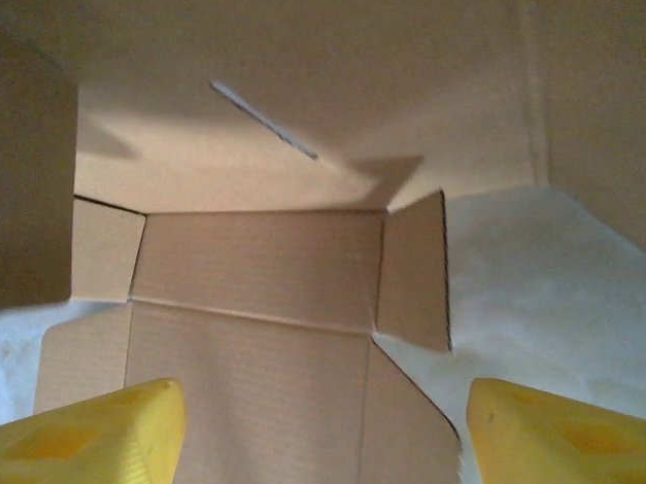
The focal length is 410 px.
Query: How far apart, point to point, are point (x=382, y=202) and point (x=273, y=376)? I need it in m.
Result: Close to 0.088 m.
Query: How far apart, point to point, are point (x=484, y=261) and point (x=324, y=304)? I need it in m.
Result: Close to 0.064 m.
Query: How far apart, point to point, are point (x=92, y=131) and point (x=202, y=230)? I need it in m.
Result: Close to 0.102 m.
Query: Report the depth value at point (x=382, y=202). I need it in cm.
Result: Around 14.9 cm.
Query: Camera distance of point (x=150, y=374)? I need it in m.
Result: Roughly 0.211 m.
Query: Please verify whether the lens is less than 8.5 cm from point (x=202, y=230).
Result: Nope
